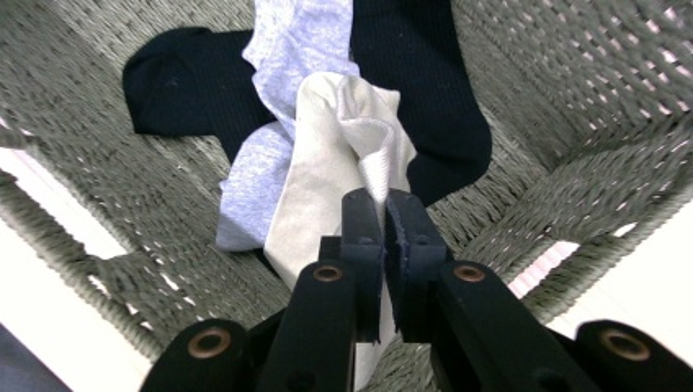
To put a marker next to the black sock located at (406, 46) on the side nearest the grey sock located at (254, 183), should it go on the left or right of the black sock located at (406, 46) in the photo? left
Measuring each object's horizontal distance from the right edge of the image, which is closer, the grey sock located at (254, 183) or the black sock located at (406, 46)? the black sock
